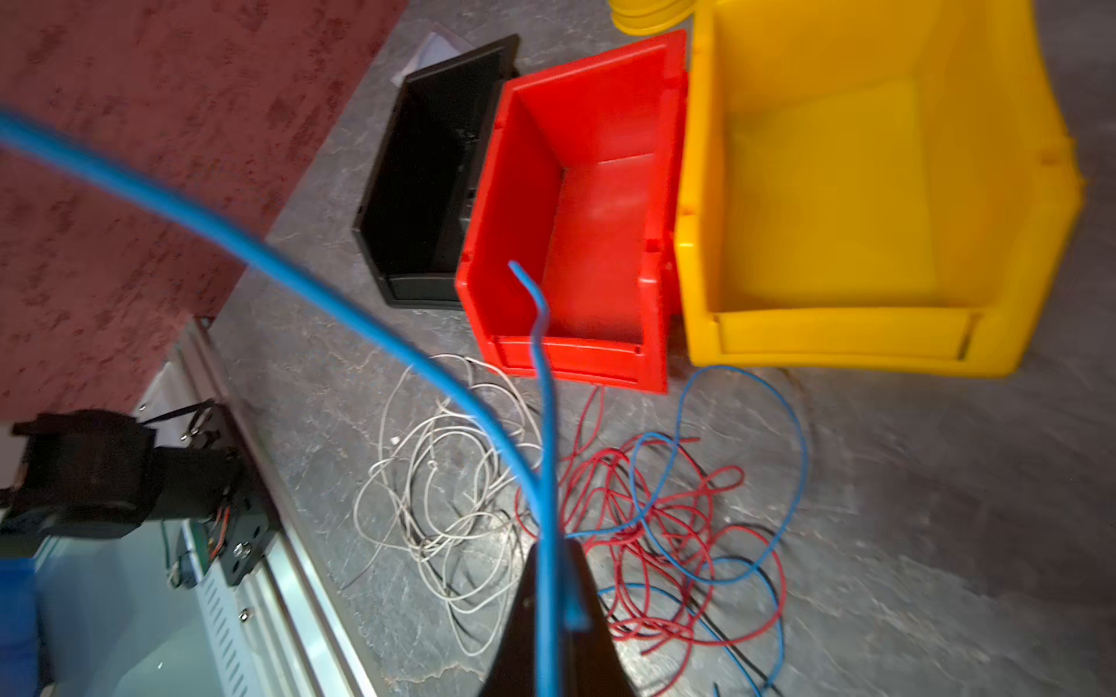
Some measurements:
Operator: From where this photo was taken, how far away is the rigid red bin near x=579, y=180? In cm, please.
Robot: 31.2 cm.
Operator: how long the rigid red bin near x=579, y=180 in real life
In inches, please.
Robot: 7.1 in.
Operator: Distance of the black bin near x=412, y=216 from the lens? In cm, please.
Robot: 34.4 cm.
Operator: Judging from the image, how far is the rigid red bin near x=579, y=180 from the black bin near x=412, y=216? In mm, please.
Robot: 148 mm.
